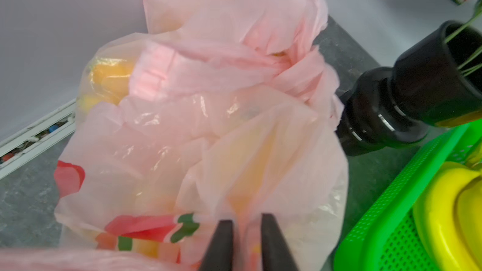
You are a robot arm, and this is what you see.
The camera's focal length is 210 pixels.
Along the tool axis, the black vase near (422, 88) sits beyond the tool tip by 13.0 cm.
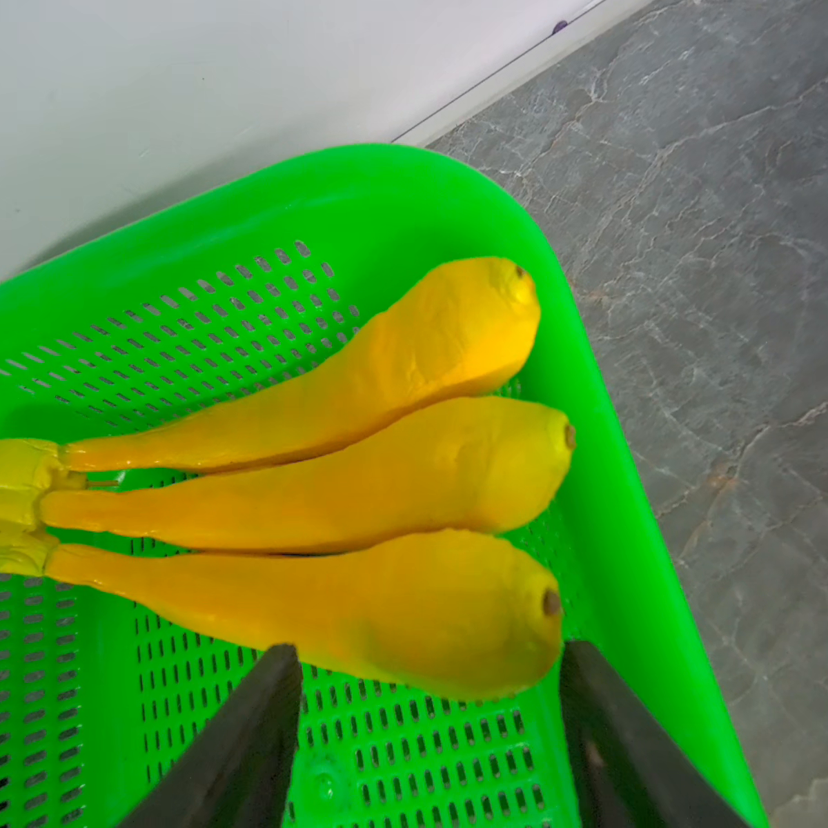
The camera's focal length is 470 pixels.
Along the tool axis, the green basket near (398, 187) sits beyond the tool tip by 8.0 cm.
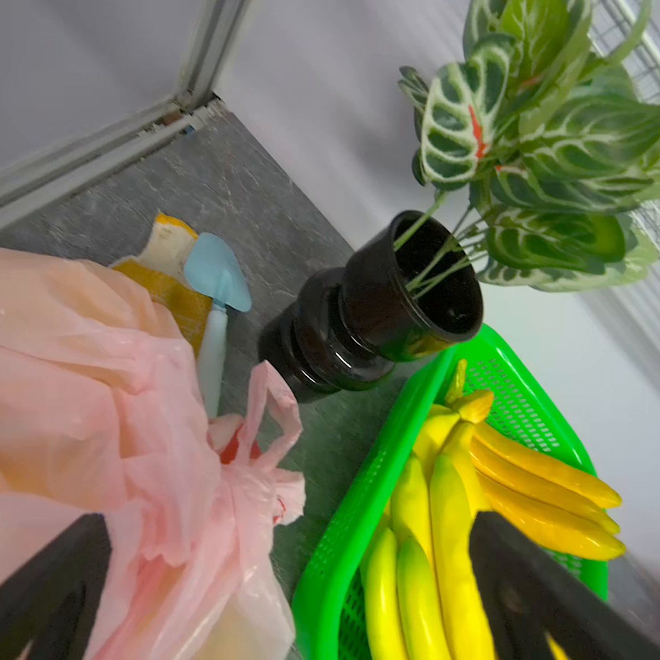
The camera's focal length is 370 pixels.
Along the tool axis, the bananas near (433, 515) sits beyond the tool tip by 13.4 cm.
